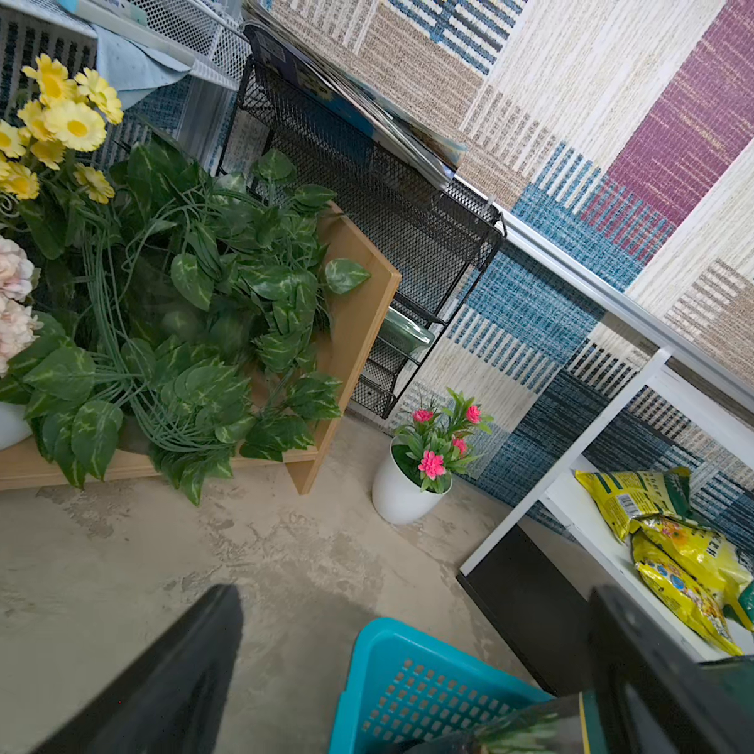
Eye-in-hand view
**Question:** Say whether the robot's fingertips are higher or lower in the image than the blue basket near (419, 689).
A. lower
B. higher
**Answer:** B.

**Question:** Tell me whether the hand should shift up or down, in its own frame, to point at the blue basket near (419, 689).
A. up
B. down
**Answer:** B.

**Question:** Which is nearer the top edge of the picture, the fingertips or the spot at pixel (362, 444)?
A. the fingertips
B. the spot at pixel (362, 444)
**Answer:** B.

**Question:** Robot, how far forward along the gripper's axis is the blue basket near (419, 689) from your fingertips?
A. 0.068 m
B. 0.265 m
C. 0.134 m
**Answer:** C.

